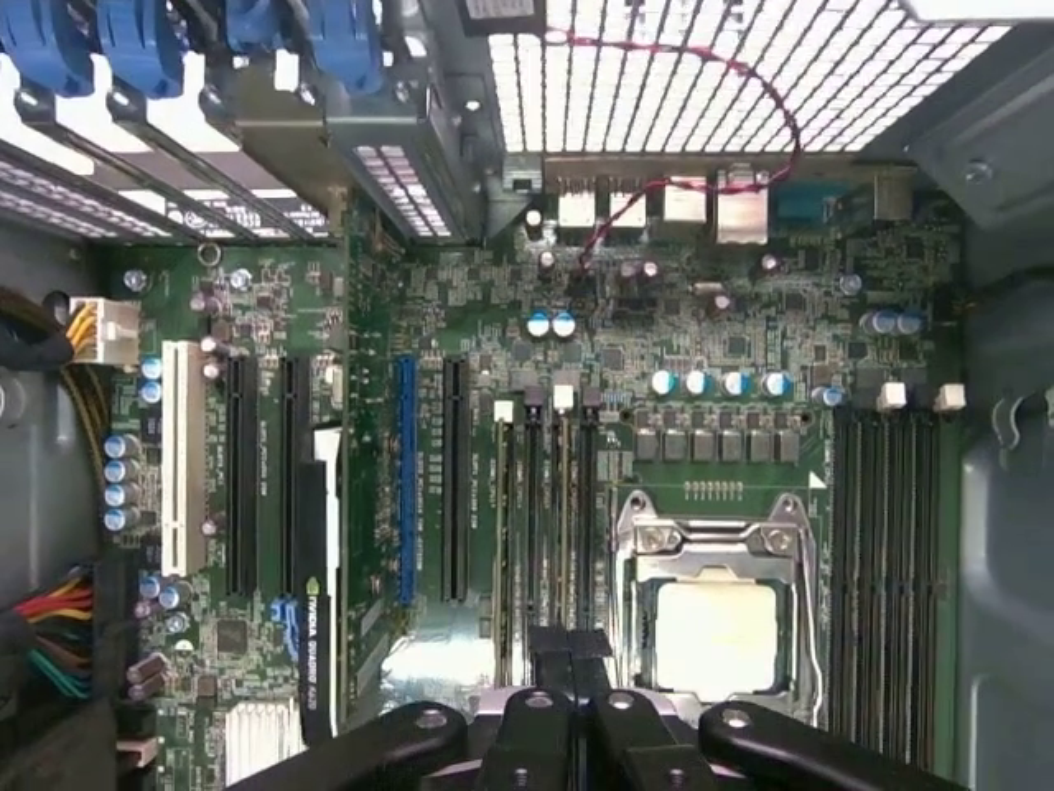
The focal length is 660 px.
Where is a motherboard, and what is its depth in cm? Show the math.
Pixel: (452, 452)
Endpoints: (109, 504), (953, 482)
Span in the image = sqrt((953 - 109)^2 + (504 - 482)^2) = 844 px
Real span ≈ 31.4 cm
Distance = focal length * real span / span in the image = 660 * 31.4 / 844 = 24.6 cm
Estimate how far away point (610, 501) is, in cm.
24.4
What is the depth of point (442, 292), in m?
0.247
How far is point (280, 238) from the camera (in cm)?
24.1
